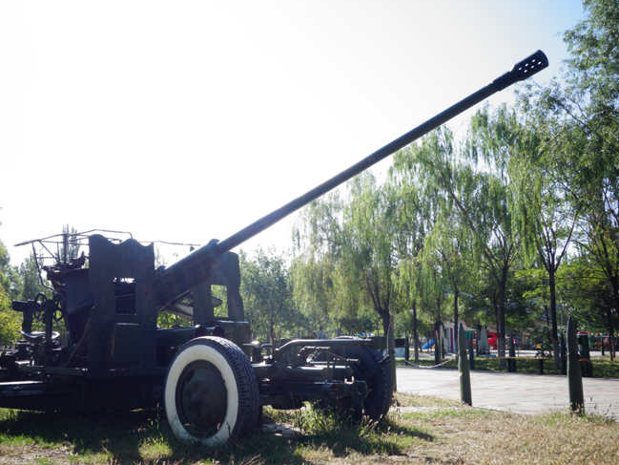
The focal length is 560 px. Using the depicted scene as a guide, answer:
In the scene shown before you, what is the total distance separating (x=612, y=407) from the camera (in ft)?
31.6

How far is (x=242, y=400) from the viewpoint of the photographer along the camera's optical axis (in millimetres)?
4940

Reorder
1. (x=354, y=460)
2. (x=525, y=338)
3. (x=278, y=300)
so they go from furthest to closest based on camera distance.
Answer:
1. (x=525, y=338)
2. (x=278, y=300)
3. (x=354, y=460)

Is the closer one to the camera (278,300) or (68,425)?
(68,425)

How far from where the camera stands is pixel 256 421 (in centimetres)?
507

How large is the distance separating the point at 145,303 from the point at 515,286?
30840mm

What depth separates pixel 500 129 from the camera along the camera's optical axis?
2306 centimetres

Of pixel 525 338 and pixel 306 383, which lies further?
pixel 525 338

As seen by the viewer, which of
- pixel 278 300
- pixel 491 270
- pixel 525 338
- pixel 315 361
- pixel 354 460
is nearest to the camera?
pixel 354 460

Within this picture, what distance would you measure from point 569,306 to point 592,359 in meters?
4.70

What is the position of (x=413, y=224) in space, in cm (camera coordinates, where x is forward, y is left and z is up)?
(2628, -478, 35)

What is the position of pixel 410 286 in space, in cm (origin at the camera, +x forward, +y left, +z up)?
(2544, -450, -244)

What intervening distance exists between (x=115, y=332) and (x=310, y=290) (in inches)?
903

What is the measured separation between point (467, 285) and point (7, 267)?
5084 cm

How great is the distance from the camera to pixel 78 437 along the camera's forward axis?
5.73 metres

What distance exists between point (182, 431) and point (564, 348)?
18406 millimetres

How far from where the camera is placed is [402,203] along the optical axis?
86.3ft

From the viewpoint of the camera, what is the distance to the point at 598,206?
17614 mm

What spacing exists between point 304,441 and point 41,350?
3.93 metres

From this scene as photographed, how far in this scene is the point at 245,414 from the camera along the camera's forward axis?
492 cm

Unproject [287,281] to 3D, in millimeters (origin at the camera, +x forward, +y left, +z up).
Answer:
(40818, 1640, -3565)

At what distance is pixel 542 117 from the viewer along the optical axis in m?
18.6
